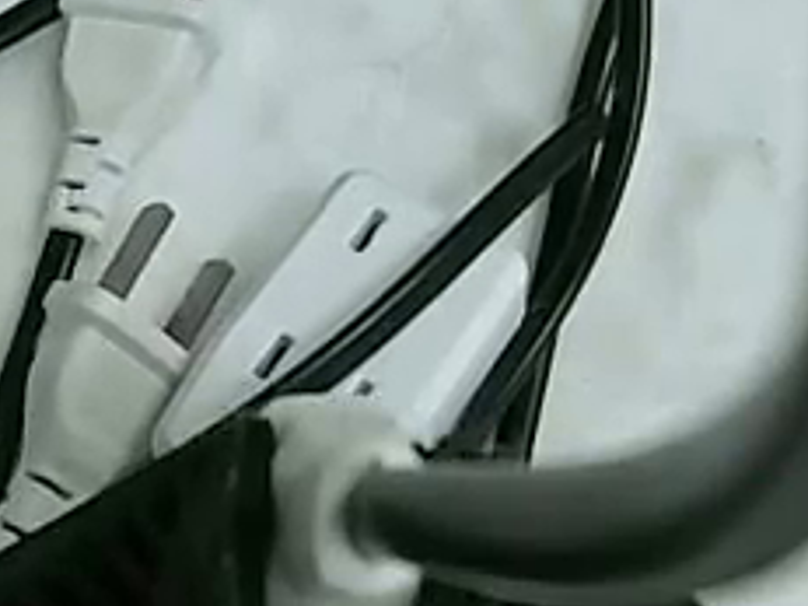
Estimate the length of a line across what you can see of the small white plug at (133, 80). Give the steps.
True size ≈ 2.2 cm
Opposite edges: (60, 76), (203, 84)
Size in pixels = √((203 - 60)² + (84 - 76)²) = 143 px
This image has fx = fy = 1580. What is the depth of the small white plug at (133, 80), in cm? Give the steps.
Depth = focal length · true size / size in pixels = 1580 · 2.2 / 143 = 24.3 cm
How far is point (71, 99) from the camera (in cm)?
23.8
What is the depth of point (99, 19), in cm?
24.6
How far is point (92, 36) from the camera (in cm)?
24.4
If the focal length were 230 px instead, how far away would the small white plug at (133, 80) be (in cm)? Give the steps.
Depth = focal length · true size / size in pixels = 230 · 2.2 / 143 = 3.5 cm
